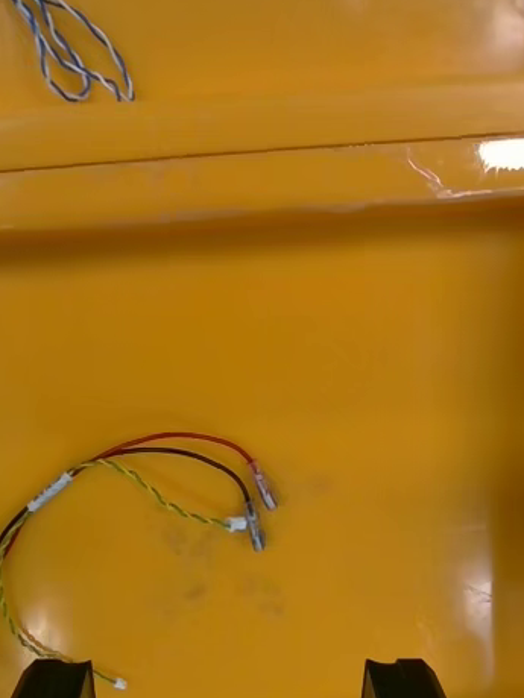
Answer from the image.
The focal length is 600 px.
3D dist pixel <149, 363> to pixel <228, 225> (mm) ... 62
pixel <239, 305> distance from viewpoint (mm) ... 236
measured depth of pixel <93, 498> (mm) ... 248
